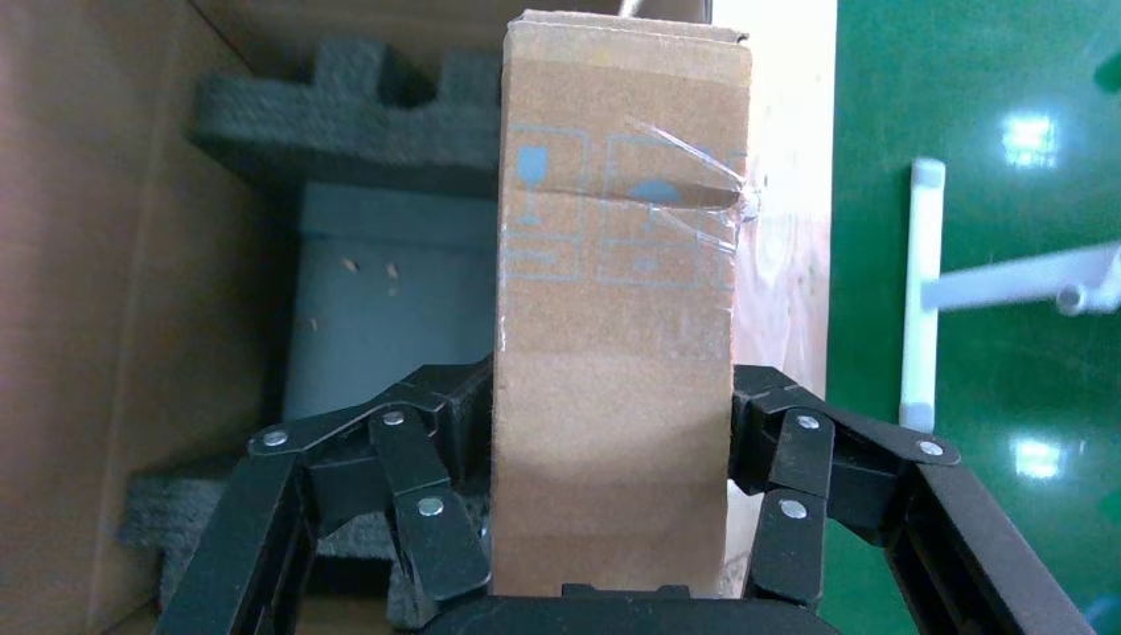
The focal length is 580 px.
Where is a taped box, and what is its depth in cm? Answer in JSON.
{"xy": [624, 89], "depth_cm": 11.9}
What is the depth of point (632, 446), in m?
0.121
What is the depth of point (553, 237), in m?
0.119
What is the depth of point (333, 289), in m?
0.451
